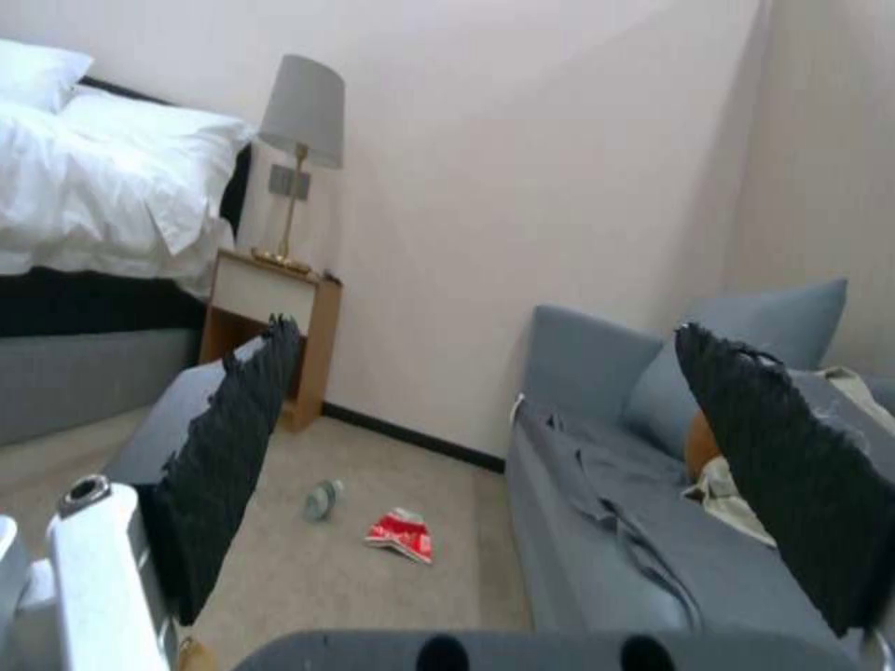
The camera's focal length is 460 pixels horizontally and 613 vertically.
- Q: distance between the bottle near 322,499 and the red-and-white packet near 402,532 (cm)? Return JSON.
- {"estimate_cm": 21.5}
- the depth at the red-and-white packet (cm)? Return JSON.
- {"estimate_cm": 116.3}
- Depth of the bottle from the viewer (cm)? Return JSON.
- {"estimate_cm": 116.3}
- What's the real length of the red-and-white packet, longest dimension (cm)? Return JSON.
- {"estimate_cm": 14.8}
